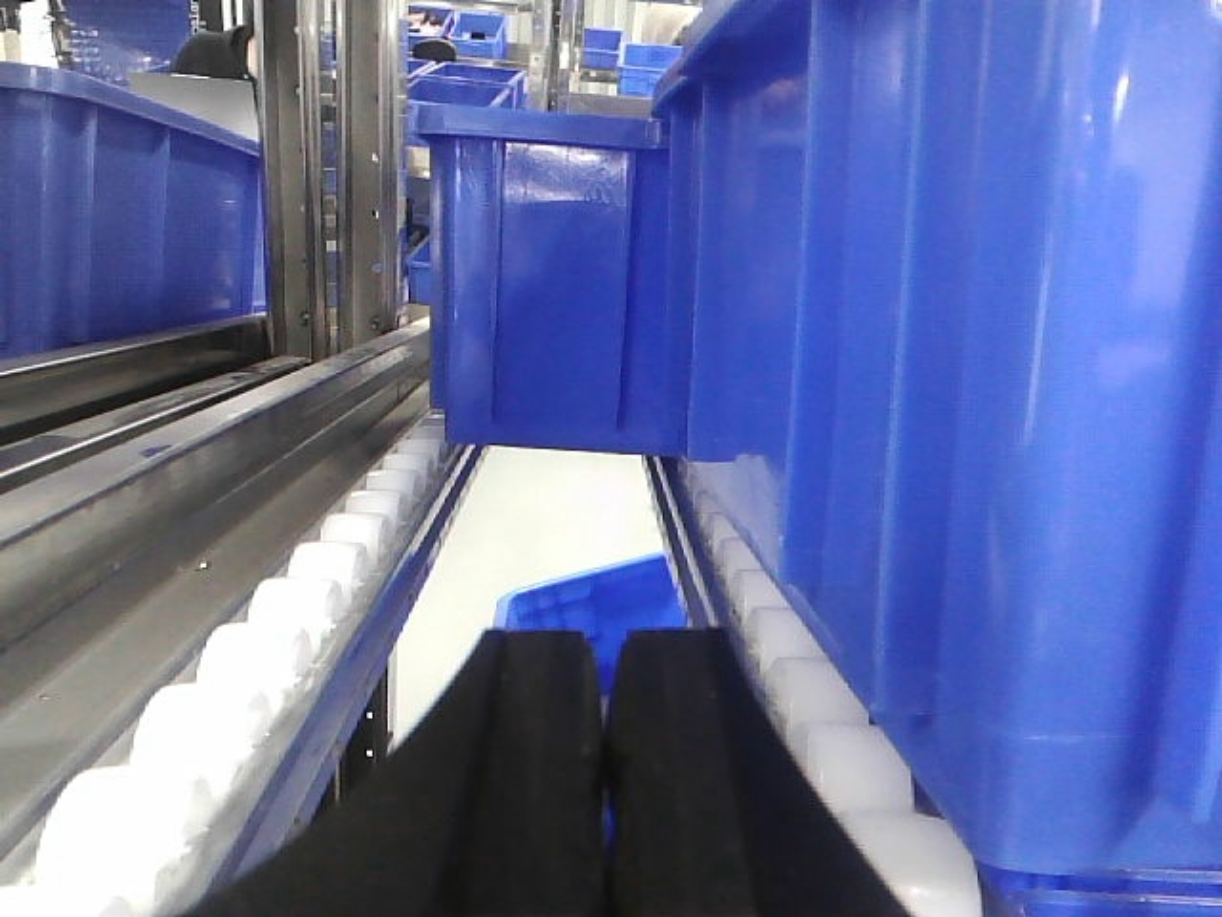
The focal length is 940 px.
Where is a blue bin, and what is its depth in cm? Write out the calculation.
Pixel: (548, 201)
Edges: (546, 113), (567, 445)
Size in pixels = √((567 − 546)² + (445 − 113)²) = 333 px
Real size ≈ 18.0 cm
Distance from the camera = focal length × real size ÷ size in pixels = 940 × 18.0 ÷ 333 = 50.8 cm
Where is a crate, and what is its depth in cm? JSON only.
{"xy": [128, 199], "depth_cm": 64.8}
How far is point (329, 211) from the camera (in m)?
0.841
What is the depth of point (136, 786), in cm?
22.8
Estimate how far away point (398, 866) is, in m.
0.067
